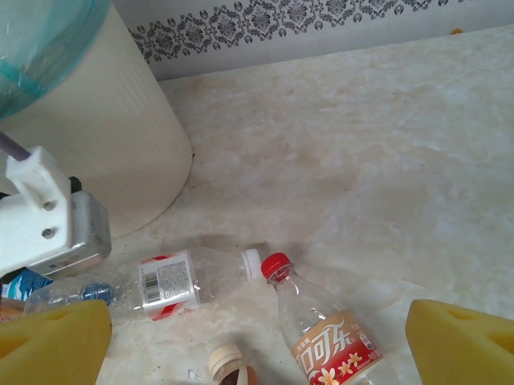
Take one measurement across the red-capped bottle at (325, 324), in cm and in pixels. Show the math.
Actual size ~ 6.0 cm
Endpoints: (288, 347), (348, 311)
Apparent size = sqrt((348 - 288)**2 + (347 - 311)**2) = 70 px
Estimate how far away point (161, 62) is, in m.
0.594
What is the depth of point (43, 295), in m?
0.347
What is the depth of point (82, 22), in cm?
26.1
